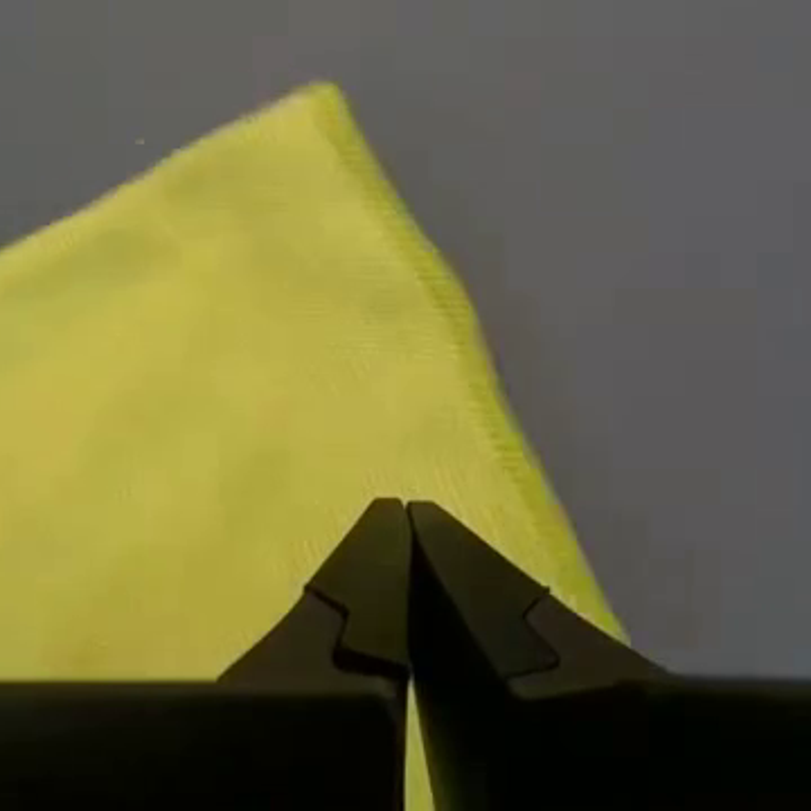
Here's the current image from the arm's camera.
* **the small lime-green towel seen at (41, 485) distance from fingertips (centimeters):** 8.4
